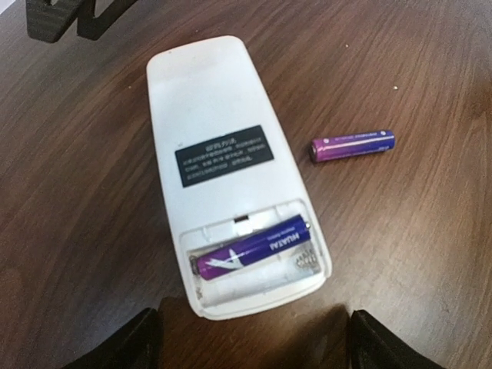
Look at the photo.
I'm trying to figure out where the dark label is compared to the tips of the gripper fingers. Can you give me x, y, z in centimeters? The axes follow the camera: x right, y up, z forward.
-1.6, 6.6, 0.6

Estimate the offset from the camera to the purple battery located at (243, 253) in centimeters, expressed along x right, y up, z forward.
-0.3, -2.1, 8.9

